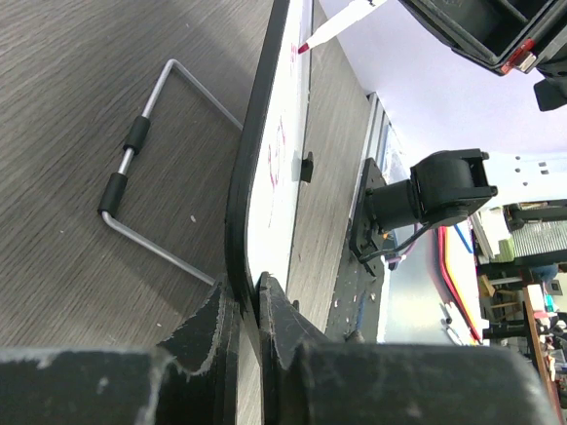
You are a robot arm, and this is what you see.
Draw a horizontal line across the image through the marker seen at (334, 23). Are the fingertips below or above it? below
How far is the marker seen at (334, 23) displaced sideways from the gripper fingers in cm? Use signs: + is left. -4.8
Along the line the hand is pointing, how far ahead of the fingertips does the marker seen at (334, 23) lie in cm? 14.1
